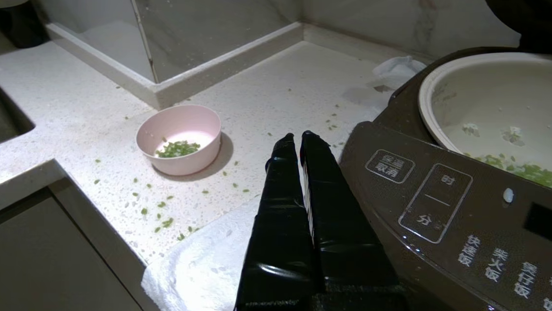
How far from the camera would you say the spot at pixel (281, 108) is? 54.8 centimetres
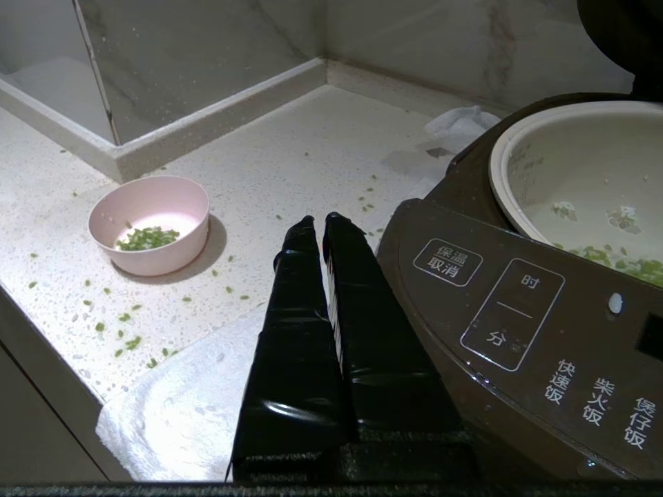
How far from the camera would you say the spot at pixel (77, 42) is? 44.1 centimetres
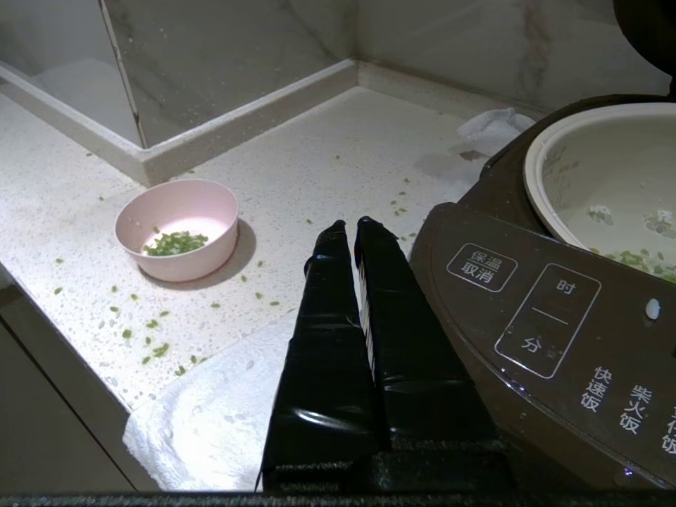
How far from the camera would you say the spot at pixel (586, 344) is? 14.4 centimetres
